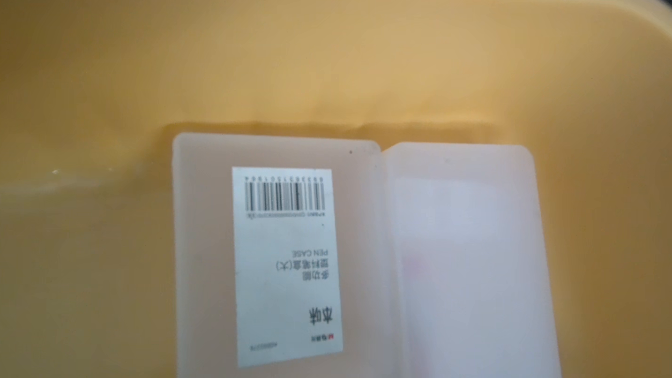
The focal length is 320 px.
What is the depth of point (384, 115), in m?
0.111
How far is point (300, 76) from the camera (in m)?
0.090
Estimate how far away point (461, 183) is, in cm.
11.8
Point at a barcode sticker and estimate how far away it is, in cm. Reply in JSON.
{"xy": [283, 200], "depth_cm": 9.9}
